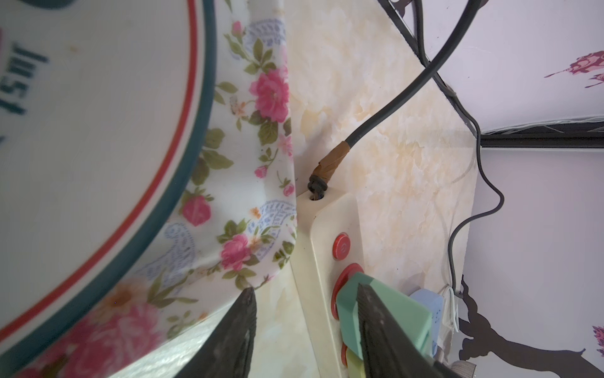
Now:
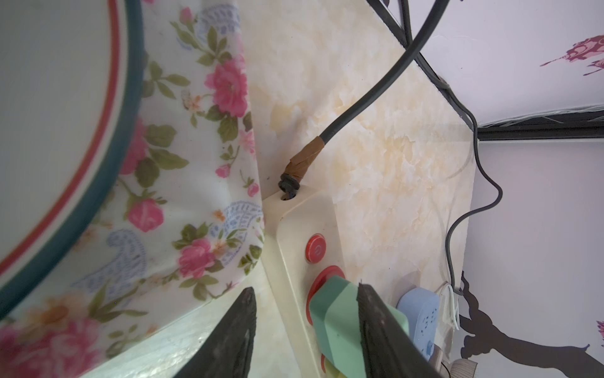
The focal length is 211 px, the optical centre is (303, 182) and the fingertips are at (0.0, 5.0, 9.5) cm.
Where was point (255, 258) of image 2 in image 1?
[288, 254]
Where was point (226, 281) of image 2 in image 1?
[263, 274]
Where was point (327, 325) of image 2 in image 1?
[355, 317]
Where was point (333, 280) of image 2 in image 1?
[356, 276]
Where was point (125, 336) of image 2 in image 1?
[181, 320]
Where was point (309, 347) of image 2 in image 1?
[332, 339]
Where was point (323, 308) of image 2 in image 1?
[350, 301]
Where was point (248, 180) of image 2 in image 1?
[285, 180]
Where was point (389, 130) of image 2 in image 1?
[402, 136]
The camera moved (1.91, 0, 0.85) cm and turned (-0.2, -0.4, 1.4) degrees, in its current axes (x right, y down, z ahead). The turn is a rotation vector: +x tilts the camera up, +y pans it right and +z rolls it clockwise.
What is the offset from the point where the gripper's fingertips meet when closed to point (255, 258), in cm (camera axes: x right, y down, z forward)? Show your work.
Match in image 1: (288, 254)
Lens distortion: small
Without the rotation = (288, 254) rotated by (0.2, 0.4, -1.4) degrees = (291, 253)
Shift in x = 291 − 255 = 36 px
Pixels from centre = 291 − 303 = -12 px
Depth = (focal length × move right − pixels from centre × move ahead) ÷ shift = (211 × 1.91 − (-12) × 0.85) ÷ 36 = (403.01 − (-10.2)) ÷ 36 = 413.21 ÷ 36 = 11.5 cm
Right of the camera ≈ -2.7 cm
Down from the camera ≈ 3.9 cm
From the fingertips = (right, down, depth) − fingertips = (-2.7, 3.9, 11.5) − (0.0, 5.0, 9.5) = (-2.7, -1.1, 2.0) cm
If I closed now, would that point be between the fingertips? no
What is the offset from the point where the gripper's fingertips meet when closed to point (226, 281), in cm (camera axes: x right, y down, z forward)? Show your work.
Match in image 1: (263, 274)
Lens distortion: small
Without the rotation = (263, 274) rotated by (0.2, 0.4, -1.4) degrees = (267, 274)
Shift in x = 267 − 226 = 41 px
Pixels from centre = 267 − 303 = -36 px
Depth = (focal length × move right − pixels from centre × move ahead) ÷ shift = (211 × 1.91 − (-36) × 0.85) ÷ 41 = (403.01 − (-30.6)) ÷ 41 = 433.61 ÷ 41 = 10.6 cm
Right of the camera ≈ -3.9 cm
Down from the camera ≈ 4.7 cm
From the fingertips = (right, down, depth) − fingertips = (-3.9, 4.7, 10.6) − (0.0, 5.0, 9.5) = (-3.9, -0.3, 1.1) cm
If I closed now, would that point be between the fingertips? maybe
